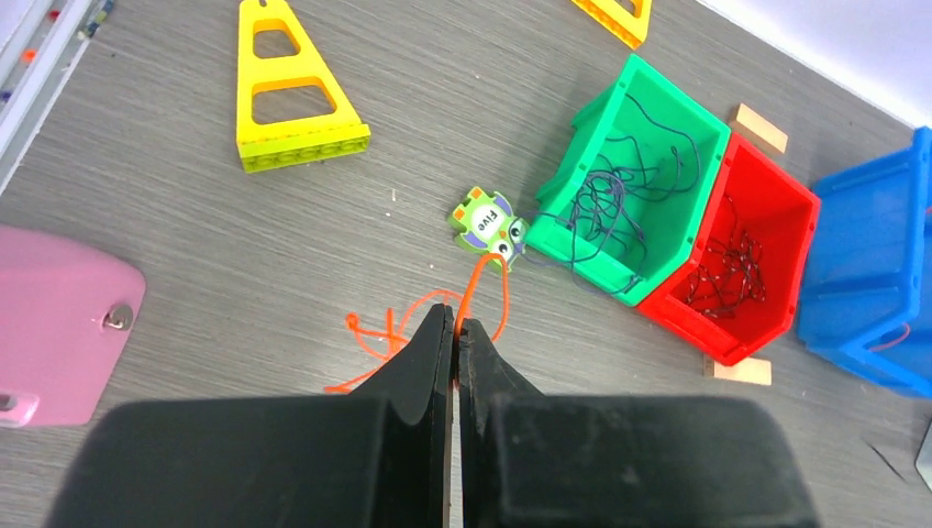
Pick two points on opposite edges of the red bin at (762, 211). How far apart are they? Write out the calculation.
Actual size: about 18.6 cm
Edge pixels: (697, 346), (790, 176)
Size in pixels = sqrt((790 - 697)^2 + (346 - 176)^2) = 194 px
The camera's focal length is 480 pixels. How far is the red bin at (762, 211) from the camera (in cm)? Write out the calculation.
Distance = focal length * actual size / size in pixels = 480 * 18.6 / 194 = 46.0 cm
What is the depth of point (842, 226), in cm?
51.6
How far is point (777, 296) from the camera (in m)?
0.445
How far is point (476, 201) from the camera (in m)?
0.401
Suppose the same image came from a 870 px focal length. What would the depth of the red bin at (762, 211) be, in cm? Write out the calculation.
Distance = focal length * actual size / size in pixels = 870 * 18.6 / 194 = 83.4 cm
